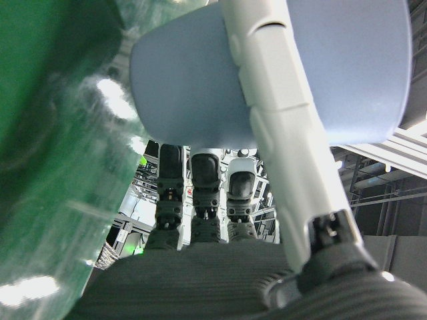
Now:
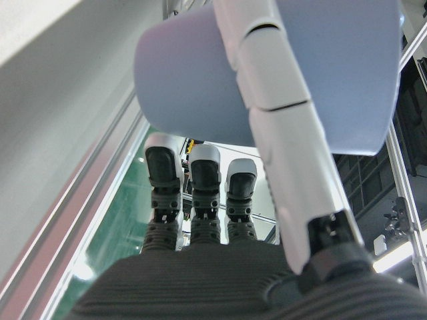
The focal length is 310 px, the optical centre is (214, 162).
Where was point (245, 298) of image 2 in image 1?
on the gripper
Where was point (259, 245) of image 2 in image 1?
on the gripper
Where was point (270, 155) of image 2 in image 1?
moved
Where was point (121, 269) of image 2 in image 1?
on the gripper
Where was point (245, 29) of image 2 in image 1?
moved
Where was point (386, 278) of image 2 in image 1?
on the gripper
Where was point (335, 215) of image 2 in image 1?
on the gripper
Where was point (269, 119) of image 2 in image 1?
moved
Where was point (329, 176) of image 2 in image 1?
on the gripper
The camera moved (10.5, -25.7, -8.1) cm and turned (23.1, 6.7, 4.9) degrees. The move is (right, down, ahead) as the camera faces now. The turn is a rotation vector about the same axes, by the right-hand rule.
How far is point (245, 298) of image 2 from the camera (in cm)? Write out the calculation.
In image 1: it moves with the camera, so can't triangulate
Depth by eye ~ 8.7 cm
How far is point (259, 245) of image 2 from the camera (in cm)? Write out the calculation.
In image 1: it moves with the camera, so can't triangulate
Depth by eye ~ 11.5 cm
